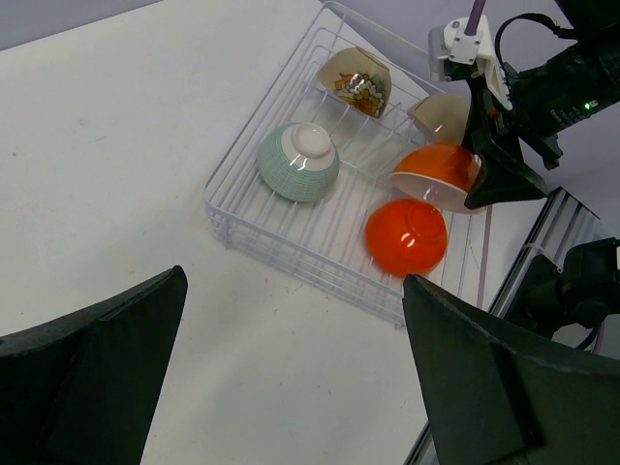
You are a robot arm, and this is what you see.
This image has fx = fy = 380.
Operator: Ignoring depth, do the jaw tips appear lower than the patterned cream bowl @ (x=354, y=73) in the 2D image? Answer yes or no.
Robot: Yes.
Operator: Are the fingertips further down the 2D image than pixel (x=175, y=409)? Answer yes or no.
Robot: No.
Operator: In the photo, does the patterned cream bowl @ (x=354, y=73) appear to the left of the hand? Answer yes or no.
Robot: No
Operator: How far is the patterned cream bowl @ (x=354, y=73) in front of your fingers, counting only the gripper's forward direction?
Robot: Estimated 0.407 m.
